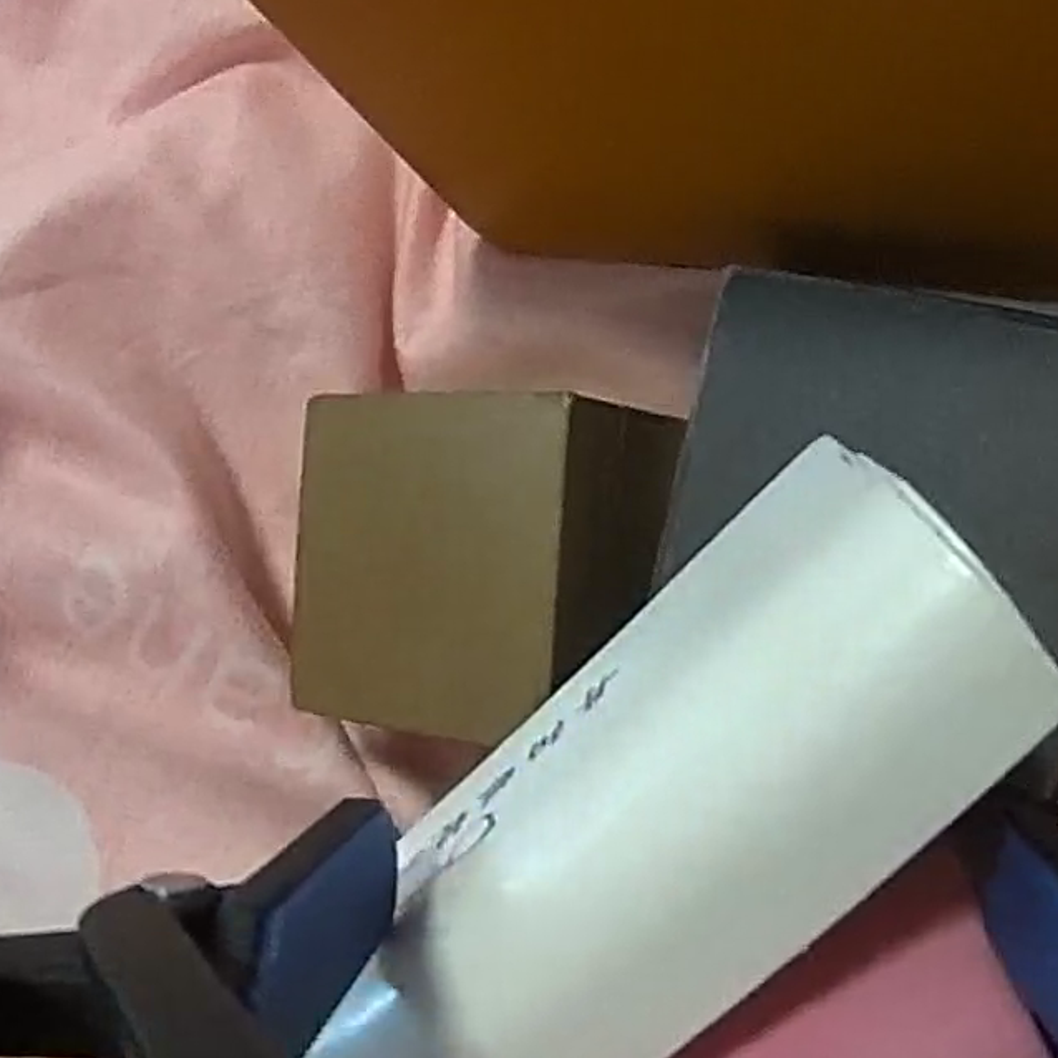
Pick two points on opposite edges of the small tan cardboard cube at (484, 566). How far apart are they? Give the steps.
Actual size: about 5.7 cm
Opposite edges: (471, 746), (497, 392)
Apparent size = sqrt((497 - 471)^2 + (746 - 392)^2) = 355 px
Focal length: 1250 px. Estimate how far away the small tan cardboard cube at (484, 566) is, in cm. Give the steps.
Distance from the camera = focal length * actual size / apparent size = 1250 * 5.7 / 355 = 20.1 cm
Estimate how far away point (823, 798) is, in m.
0.115
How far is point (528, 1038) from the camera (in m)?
0.119
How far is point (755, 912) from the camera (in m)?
0.117
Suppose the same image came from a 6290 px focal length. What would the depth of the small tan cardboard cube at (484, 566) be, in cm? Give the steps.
Distance from the camera = focal length * actual size / apparent size = 6290 * 5.7 / 355 = 101.0 cm
